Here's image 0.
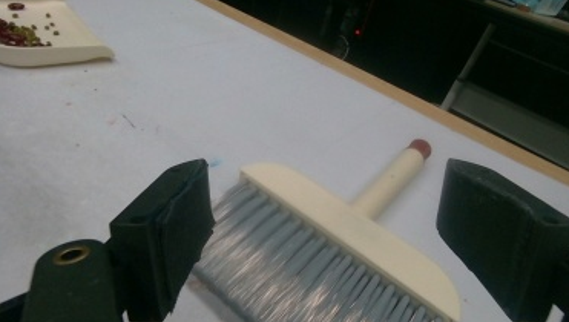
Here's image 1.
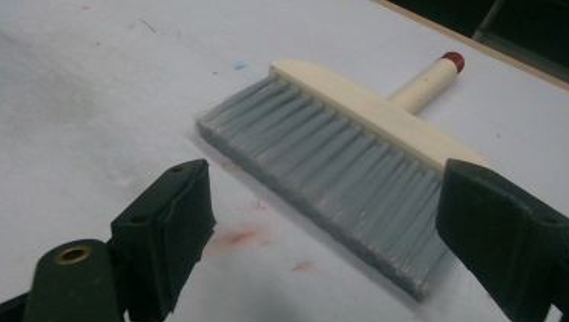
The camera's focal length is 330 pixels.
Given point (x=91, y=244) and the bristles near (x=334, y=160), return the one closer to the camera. point (x=91, y=244)
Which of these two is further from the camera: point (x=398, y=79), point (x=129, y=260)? point (x=398, y=79)
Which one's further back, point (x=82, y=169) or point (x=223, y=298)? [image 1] point (x=82, y=169)
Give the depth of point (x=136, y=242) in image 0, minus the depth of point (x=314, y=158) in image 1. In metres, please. -0.111m
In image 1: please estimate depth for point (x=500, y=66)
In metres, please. 0.359m
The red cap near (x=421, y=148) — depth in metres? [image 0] 0.304m
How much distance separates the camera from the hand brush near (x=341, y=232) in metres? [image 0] 0.203m
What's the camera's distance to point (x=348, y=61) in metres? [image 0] 2.022m
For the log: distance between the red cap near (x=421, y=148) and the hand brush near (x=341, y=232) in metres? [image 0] 0.148m
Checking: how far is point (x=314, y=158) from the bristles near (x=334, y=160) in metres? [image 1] 0.011m
